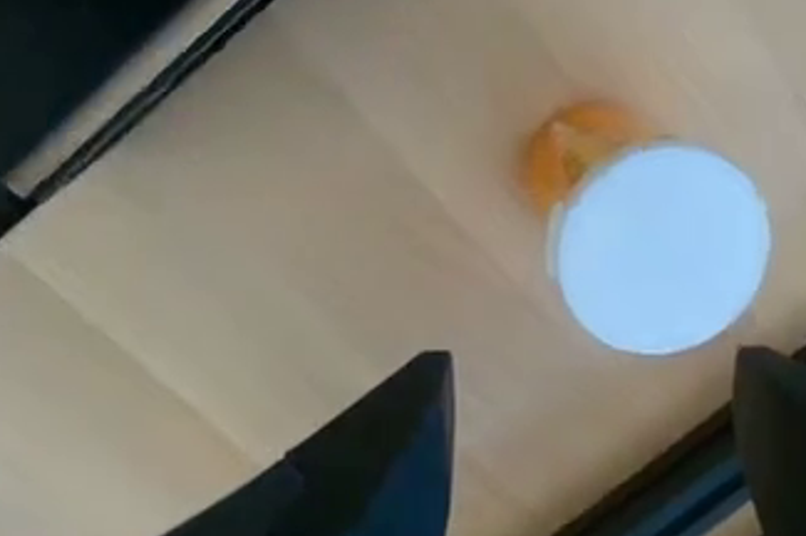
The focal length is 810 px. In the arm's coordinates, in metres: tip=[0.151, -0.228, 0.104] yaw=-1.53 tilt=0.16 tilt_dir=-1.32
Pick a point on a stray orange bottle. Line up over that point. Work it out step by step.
Stray orange bottle: at (648, 249)
Going straight down, the gripper lands at: (489, 188)
Offset right in the image ≈ 0.022 m
Offset up in the image ≈ 0.005 m, ignoring height (the point only appears below the landing spot because of the viewpoint)
Image right, in the arm's axes = (cos(yaw), sin(yaw)) = (cos(-1.53), sin(-1.53)) = (0.041, -0.999)
Image up, in the arm's axes = (-sin(yaw), cos(yaw)) = (0.999, 0.041)
Move = offset right * image right + offset up * image up = 0.022 * (0.041, -0.999) + 0.005 * (0.999, 0.041) = (0.006, -0.022) m
Target = tip + move = (0.151, -0.228) + (0.006, -0.022) = (0.157, -0.250) m
Distance to move = sqrt(0.006^2 + (-0.022)^2) = 0.023 m
Lined up before moving (within 0.02 m)? 0.023 >= 0.02, so no
